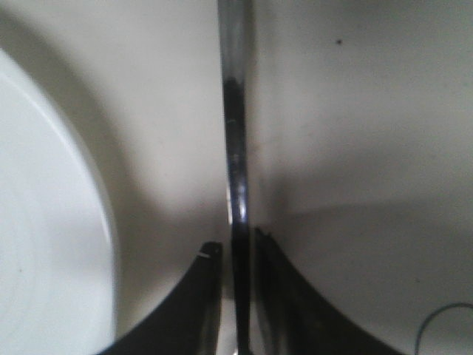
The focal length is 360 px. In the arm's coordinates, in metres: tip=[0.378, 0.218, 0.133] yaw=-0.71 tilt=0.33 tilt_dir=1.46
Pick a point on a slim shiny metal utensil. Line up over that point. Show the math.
Slim shiny metal utensil: at (237, 123)
Spot straight below the gripper: (246, 262)
Error right in the picture ≈ -0.003 m
Error up in the picture ≈ 0.046 m
Picture right, in the arm's axes = (cos(yaw), sin(yaw)) = (cos(-0.71), sin(-0.71)) = (0.758, -0.652)
Picture up, in the arm's axes = (-sin(yaw), cos(yaw)) = (0.652, 0.758)
Move = error right × picture right + error up × picture up = -0.003 × (0.758, -0.652) + 0.046 × (0.652, 0.758) = (0.028, 0.037) m
Target = tip + move = (0.378, 0.218) + (0.028, 0.037) = (0.406, 0.255) m
Length of the move = √(0.028² + 0.037²) = 0.046 m
Lined up to begin with (within 0.02 m)? 0.046 ≥ 0.02, so no
